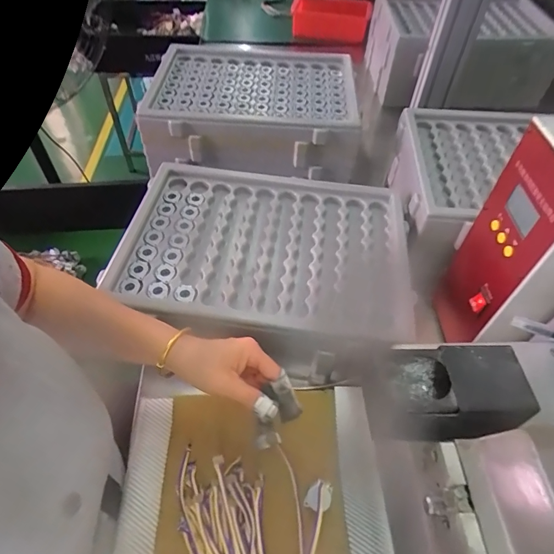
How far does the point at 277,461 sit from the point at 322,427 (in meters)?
0.067

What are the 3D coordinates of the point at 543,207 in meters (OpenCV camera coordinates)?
(0.249, -0.065, 0.366)

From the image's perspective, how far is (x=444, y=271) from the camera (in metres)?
0.648

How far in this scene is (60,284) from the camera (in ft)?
1.395

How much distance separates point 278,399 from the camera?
0.386 meters

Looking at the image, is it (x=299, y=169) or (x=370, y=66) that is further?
(x=370, y=66)

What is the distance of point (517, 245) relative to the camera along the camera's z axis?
1.320 feet

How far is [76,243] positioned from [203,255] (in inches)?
24.81

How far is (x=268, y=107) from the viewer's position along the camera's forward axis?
739 mm

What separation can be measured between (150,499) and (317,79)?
0.795m

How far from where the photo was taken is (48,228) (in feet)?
3.368

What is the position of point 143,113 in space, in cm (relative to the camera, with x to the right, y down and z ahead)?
(-24.0, -29.4, 70.4)

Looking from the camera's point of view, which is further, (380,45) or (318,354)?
(380,45)

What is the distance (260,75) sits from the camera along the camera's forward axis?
824 millimetres

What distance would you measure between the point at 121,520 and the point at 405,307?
395 millimetres

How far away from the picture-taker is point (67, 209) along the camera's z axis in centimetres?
103.4

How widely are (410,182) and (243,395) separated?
466 millimetres

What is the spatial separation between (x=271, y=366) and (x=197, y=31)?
6.142 ft

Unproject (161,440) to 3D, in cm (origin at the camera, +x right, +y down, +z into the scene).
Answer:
(-13.1, 18.5, 44.2)

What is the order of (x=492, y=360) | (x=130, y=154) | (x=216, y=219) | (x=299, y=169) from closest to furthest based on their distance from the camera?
(x=492, y=360) → (x=216, y=219) → (x=299, y=169) → (x=130, y=154)

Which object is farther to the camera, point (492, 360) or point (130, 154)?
point (130, 154)

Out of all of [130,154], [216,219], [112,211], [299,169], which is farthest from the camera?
[130,154]

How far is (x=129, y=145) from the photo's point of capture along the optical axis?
2.117 m
